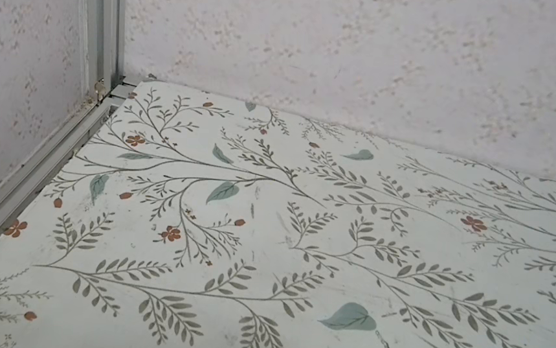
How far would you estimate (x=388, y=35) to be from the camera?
1.441 ft

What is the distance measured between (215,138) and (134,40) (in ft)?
0.557

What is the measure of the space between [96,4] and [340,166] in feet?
0.915

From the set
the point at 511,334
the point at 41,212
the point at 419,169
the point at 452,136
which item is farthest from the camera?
the point at 452,136

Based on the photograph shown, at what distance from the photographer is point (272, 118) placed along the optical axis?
0.436 metres

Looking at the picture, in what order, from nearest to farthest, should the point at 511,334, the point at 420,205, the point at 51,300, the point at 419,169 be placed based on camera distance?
the point at 51,300, the point at 511,334, the point at 420,205, the point at 419,169

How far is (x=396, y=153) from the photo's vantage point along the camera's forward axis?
16.95 inches

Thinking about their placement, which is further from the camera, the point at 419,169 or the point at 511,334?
the point at 419,169

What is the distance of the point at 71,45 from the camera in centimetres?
41.1

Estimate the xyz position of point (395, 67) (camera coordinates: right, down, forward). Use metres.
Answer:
(0.096, -0.089, 0.454)

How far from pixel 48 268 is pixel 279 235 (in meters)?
0.157

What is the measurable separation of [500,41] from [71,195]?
365mm

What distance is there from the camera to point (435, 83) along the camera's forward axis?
1.501ft

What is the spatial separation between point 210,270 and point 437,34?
0.285 meters

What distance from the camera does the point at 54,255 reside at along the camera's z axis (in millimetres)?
249

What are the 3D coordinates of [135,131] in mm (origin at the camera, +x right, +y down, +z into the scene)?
(-126, -36, 371)

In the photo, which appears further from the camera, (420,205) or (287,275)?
(420,205)

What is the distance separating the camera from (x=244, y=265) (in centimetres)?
28.7

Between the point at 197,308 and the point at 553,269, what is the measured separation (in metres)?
0.242

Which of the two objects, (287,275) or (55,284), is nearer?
(55,284)

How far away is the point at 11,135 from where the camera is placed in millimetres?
339

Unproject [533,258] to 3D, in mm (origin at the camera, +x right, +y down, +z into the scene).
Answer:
(160, 54, 363)

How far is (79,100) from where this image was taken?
450mm
